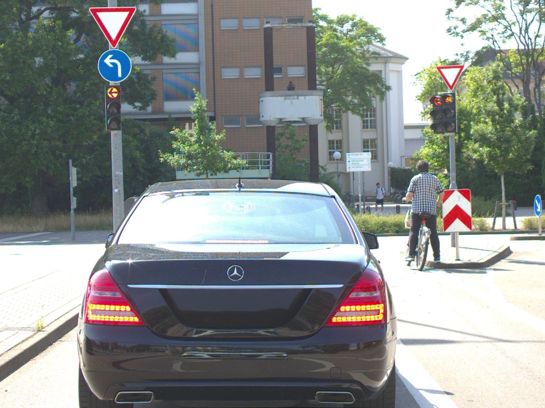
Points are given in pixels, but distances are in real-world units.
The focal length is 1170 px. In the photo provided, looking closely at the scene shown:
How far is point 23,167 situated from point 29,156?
108 cm

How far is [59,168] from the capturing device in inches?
2330

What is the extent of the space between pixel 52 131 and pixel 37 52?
12.8 feet

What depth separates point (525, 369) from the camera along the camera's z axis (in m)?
9.75

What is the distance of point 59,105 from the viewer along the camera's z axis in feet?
198

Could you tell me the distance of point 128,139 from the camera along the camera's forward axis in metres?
61.5

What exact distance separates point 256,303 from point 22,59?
53405 millimetres

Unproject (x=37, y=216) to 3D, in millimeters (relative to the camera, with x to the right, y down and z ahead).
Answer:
(-12875, 671, 63866)

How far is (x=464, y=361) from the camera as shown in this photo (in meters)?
10.1

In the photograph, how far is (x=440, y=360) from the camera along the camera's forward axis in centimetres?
1003

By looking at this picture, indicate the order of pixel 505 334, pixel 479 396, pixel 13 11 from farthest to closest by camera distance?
pixel 13 11
pixel 505 334
pixel 479 396

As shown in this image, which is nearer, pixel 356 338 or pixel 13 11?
pixel 356 338

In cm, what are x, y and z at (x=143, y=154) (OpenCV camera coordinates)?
(-682, -259, 6155)

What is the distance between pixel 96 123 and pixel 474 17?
29028mm

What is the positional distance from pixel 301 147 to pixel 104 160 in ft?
61.0

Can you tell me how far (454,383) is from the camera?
8.91 metres

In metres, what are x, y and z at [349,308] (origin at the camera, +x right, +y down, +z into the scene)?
(0.40, 0.54, 6.08)

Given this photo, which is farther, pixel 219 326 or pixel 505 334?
pixel 505 334

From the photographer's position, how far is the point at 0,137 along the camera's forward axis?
192 feet

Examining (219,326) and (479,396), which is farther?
(479,396)

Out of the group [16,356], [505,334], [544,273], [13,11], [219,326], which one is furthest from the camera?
[13,11]

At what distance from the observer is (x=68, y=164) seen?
60068 mm

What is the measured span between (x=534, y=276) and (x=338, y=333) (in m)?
13.2
